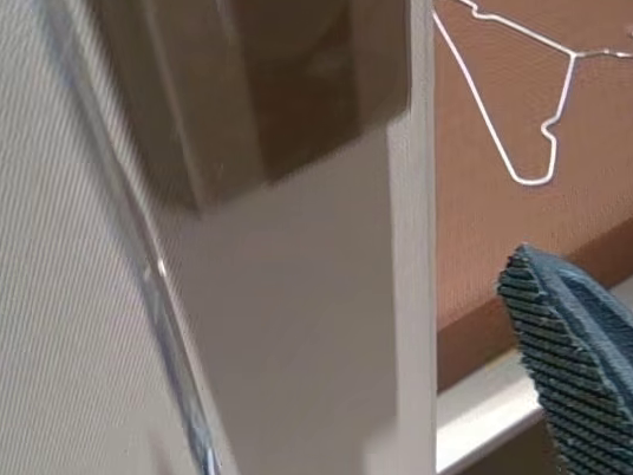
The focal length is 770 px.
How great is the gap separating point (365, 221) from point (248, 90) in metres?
0.085

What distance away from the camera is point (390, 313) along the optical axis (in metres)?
0.312

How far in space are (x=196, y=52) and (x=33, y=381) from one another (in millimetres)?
106

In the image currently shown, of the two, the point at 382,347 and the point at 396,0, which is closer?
the point at 396,0

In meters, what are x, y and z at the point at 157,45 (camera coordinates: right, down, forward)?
(-0.039, -0.046, 0.186)

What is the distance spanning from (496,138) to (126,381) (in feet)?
2.004

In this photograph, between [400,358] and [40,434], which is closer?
[40,434]

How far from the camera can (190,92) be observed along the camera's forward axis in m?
0.196

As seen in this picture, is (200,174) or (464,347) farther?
(464,347)

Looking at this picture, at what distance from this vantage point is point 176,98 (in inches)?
7.70

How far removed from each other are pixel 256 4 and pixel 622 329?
11.7cm

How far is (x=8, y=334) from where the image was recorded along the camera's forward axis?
0.204 meters

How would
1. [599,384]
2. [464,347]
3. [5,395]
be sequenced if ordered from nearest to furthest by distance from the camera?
1. [599,384]
2. [5,395]
3. [464,347]

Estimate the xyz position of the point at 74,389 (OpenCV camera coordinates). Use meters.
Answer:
(-0.075, 0.047, 0.228)

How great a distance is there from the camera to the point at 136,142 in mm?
201

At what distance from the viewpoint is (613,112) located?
806 mm

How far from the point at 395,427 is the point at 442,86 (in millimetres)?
570

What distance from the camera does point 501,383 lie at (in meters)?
0.688

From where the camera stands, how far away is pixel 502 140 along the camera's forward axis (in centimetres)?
78.8

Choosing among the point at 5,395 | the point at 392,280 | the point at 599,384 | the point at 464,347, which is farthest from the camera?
the point at 464,347

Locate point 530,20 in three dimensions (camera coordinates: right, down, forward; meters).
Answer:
(0.238, -0.246, 0.956)

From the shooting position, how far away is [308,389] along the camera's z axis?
303mm

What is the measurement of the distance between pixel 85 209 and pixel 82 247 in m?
0.012
